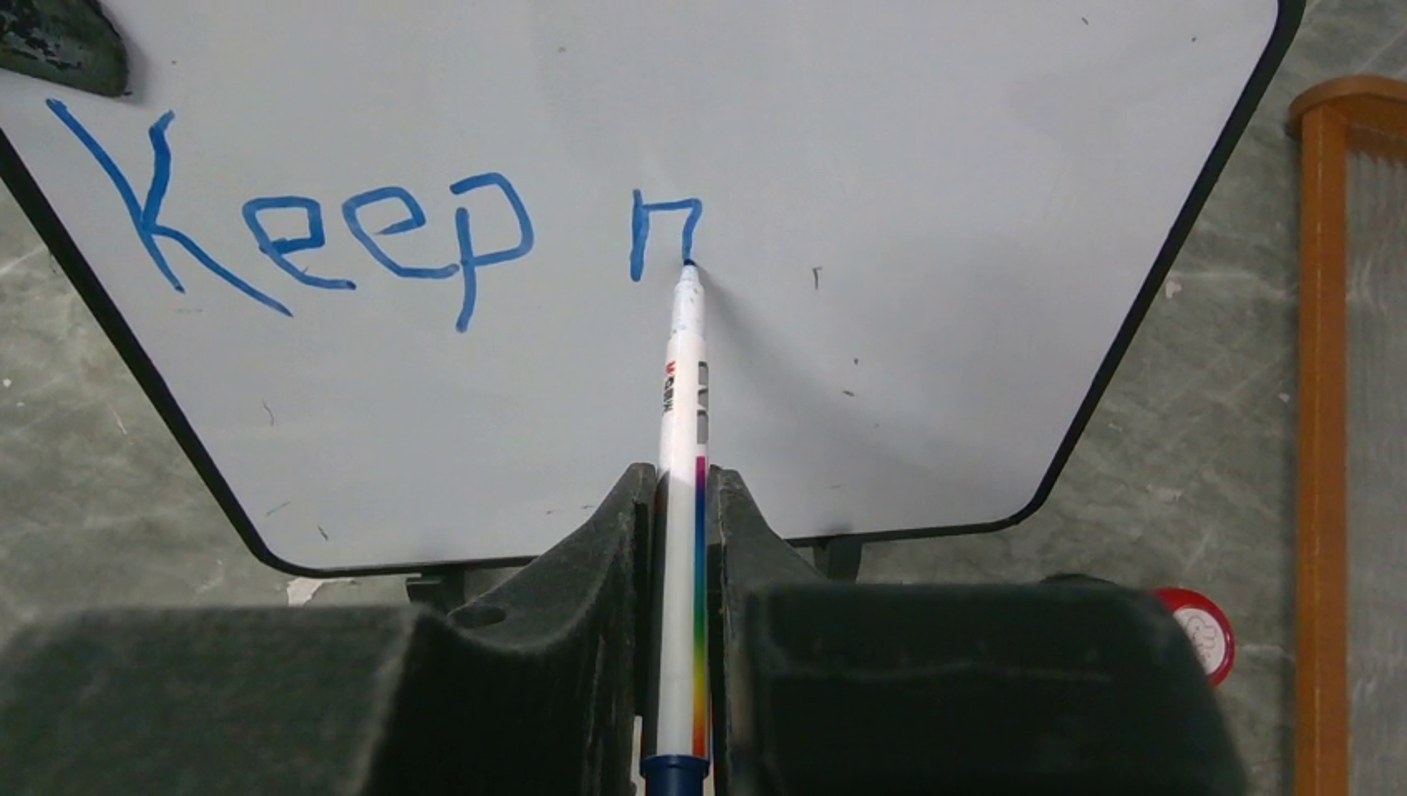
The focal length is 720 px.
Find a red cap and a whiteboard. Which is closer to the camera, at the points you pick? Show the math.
Red cap: at (1218, 639), depth ≈ 24.7 cm
Whiteboard: at (374, 274), depth ≈ 18.9 cm
Comparison: 18.9 < 24.7
Answer: whiteboard
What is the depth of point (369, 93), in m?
0.158
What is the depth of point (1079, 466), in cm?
33.4
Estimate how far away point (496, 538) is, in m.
0.264
